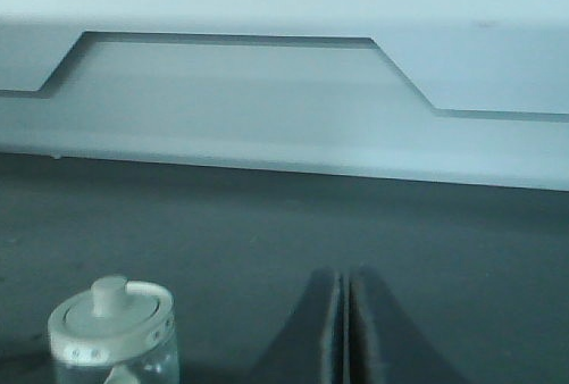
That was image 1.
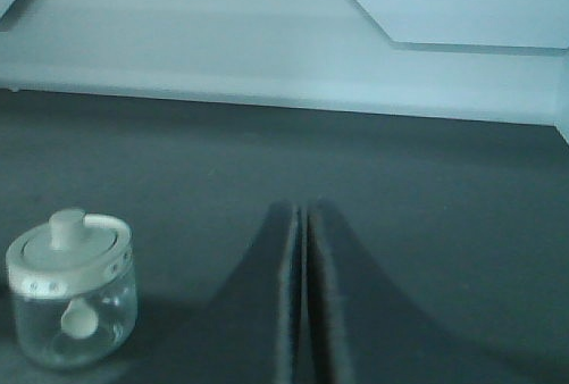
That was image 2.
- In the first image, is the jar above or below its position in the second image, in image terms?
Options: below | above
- below
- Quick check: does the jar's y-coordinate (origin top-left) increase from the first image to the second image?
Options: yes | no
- no
